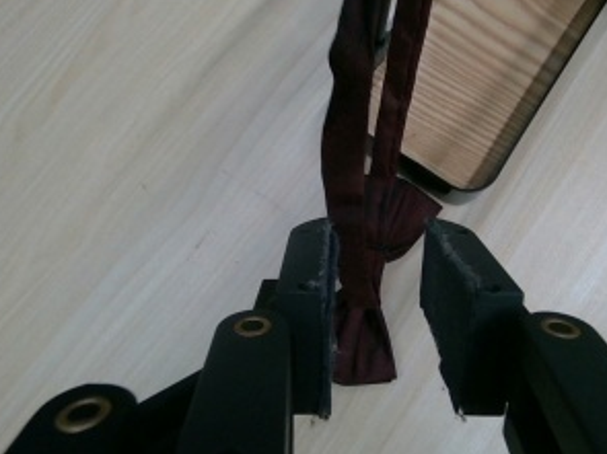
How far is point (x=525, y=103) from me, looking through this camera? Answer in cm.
Roughly 26.5 cm.
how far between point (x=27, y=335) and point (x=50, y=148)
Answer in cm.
Roughly 11.7 cm.
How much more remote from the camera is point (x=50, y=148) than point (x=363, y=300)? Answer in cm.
Roughly 5.6 cm.
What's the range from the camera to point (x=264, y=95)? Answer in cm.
Roughly 29.2 cm.
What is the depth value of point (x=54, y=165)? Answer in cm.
Roughly 29.5 cm.
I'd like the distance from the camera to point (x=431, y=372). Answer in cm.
Roughly 24.5 cm.
